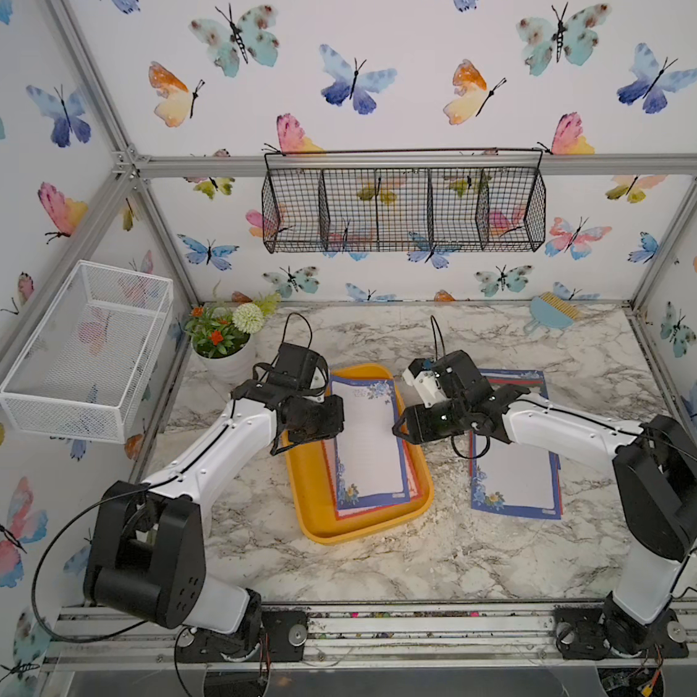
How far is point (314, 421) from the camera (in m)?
0.743
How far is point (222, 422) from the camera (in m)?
0.559
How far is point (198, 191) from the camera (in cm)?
101.7
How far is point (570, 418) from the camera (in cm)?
58.5
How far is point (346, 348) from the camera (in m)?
1.149
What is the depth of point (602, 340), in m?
1.160
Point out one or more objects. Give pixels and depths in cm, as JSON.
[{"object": "potted artificial flowers", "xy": [222, 338], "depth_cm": 96.4}]
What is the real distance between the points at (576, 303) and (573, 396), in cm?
30.3
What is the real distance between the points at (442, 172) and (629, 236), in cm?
50.2
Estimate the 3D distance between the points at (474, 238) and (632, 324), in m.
0.537
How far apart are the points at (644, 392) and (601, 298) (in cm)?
31.7
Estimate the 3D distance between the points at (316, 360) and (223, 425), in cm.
21.2
